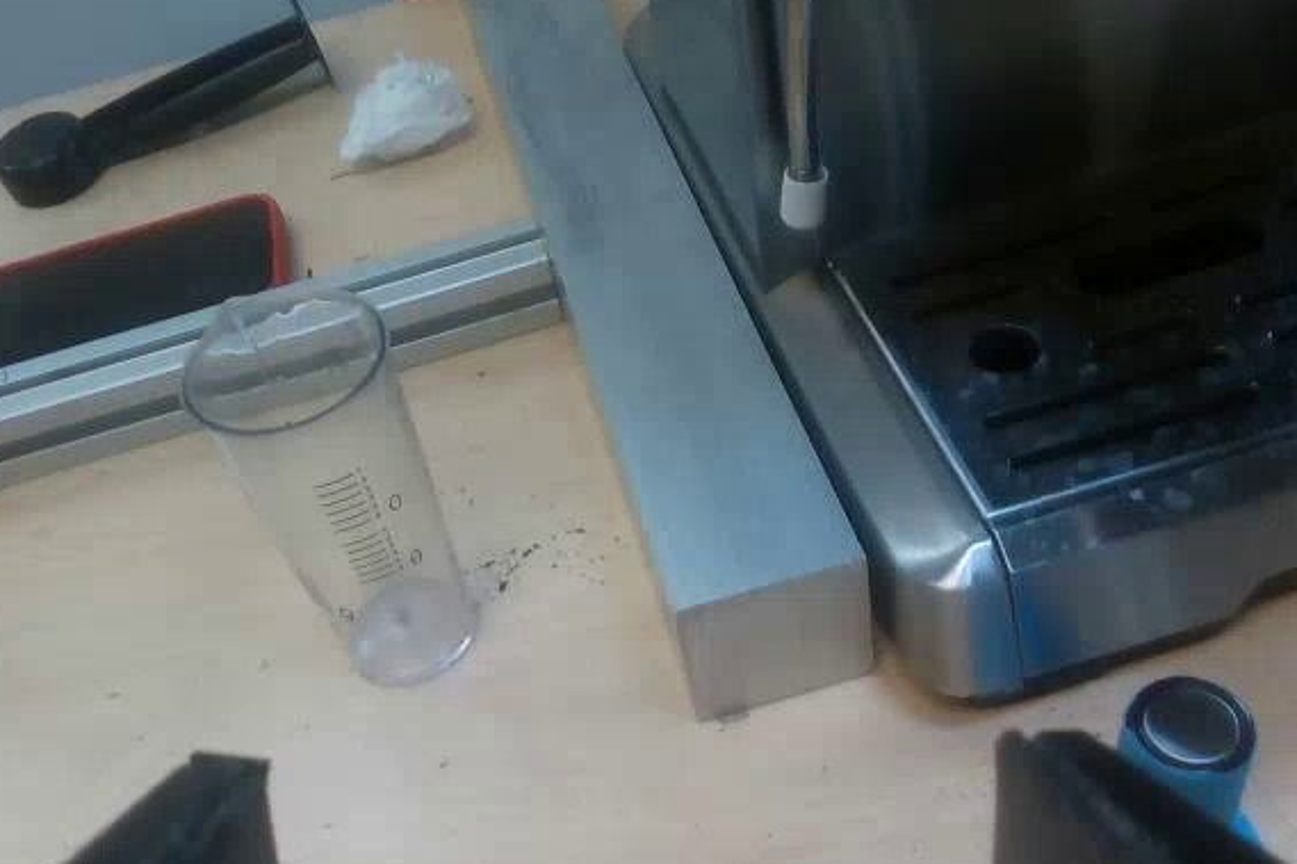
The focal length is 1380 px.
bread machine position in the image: not in view
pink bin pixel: not in the image
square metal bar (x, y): (x=682, y=359)
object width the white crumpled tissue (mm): 54
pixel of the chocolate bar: not found
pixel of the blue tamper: (x=1188, y=735)
